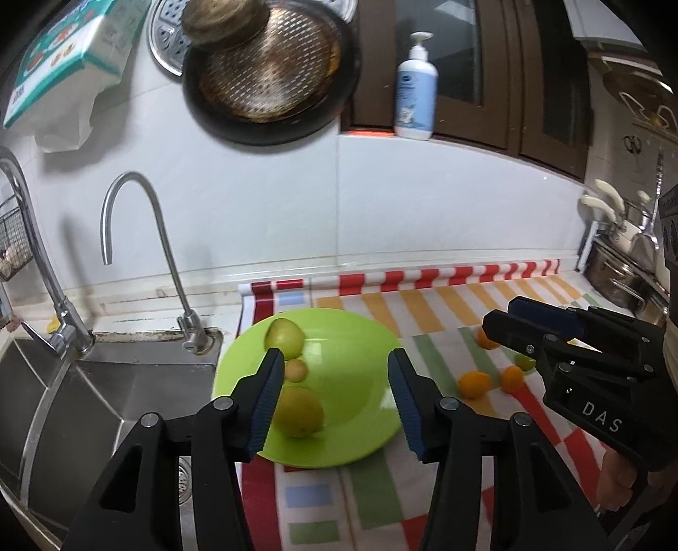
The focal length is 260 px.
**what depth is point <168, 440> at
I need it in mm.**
Its depth is about 59 mm.

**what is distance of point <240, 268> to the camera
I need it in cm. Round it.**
Around 39 cm.

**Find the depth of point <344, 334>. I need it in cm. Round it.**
Looks like 34 cm.

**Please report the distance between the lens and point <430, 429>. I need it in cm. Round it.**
I'd say 7 cm.

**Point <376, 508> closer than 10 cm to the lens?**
No.

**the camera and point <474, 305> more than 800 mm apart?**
No.

